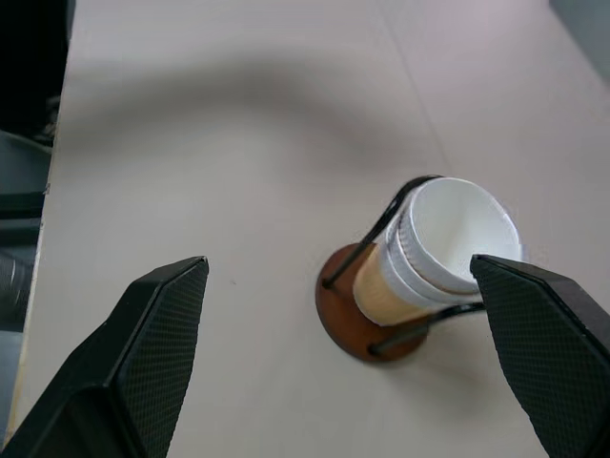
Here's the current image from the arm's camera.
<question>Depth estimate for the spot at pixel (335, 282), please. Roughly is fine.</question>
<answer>I'd say 31 centimeters.</answer>
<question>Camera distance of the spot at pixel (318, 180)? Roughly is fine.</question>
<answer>I'd estimate 35 centimeters.</answer>
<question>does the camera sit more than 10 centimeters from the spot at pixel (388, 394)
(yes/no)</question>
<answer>Yes.</answer>
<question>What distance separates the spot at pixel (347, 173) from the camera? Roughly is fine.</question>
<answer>The spot at pixel (347, 173) sits about 37 centimeters away.</answer>
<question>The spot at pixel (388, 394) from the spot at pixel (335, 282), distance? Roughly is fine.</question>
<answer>Somewhere around 9 centimeters.</answer>
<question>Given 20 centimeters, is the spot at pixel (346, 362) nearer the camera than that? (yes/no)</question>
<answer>No.</answer>
